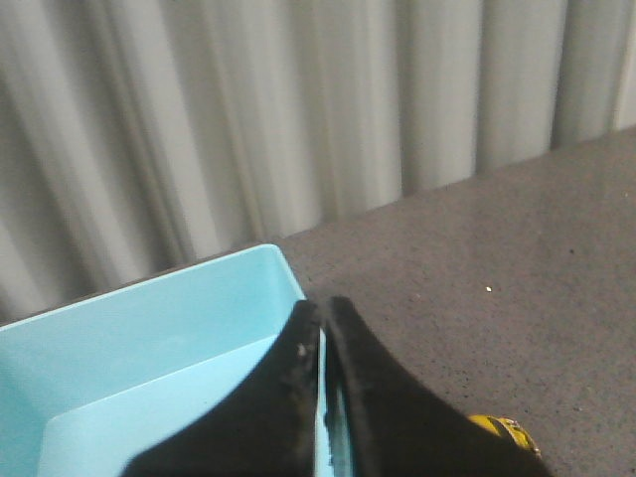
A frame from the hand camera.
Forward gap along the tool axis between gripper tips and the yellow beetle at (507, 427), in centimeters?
17.3

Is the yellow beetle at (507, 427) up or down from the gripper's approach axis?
down

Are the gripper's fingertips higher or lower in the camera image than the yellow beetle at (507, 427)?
higher

